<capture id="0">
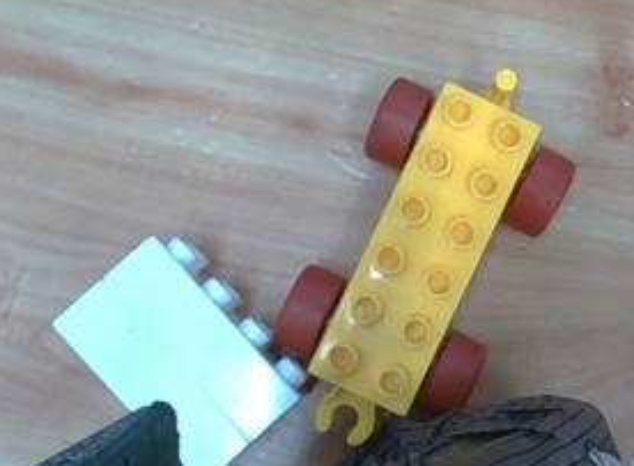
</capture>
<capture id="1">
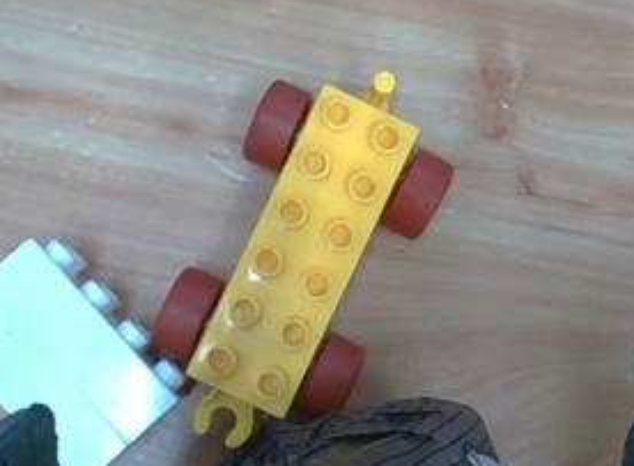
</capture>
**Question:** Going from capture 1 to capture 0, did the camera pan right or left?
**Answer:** left

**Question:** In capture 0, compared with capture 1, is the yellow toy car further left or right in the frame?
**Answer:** right

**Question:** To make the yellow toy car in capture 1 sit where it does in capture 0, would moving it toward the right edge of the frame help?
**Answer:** yes

